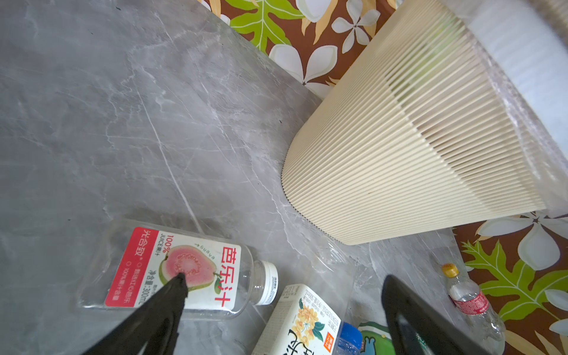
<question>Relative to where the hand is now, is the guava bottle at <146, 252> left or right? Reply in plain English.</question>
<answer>To grasp the guava bottle at <146, 252>, the jaws have to slide left.</answer>
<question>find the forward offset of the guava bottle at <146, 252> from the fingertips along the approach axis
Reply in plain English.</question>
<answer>Only counting the approach direction, the guava bottle at <146, 252> is forward of the fingertip plane by 5.0 cm.</answer>
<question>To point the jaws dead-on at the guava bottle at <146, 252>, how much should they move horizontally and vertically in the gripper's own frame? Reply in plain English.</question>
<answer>In the gripper frame, pointing the fingers straight at the guava bottle at <146, 252> calls for a shift of 10.6 cm left and 3.2 cm down.</answer>
